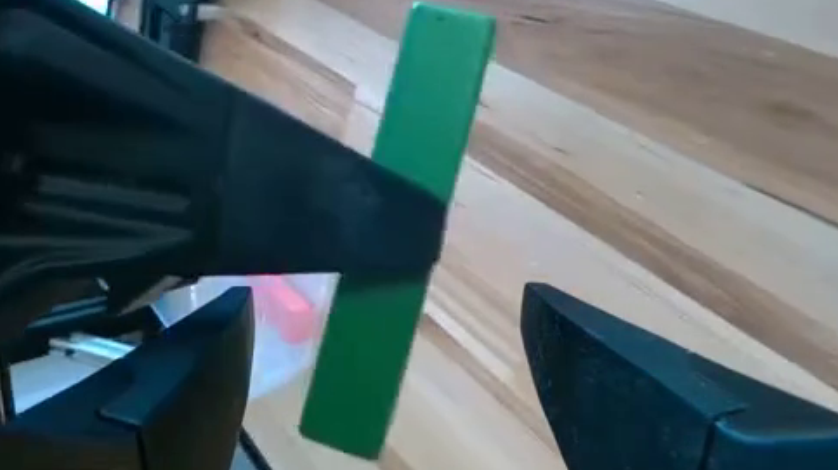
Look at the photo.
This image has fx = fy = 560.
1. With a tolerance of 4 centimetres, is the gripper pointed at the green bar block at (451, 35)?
nope
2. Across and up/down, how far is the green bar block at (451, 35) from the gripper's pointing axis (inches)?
right by 0.4 inches, up by 2.0 inches
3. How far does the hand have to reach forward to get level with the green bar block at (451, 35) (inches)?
approximately 0.3 inches
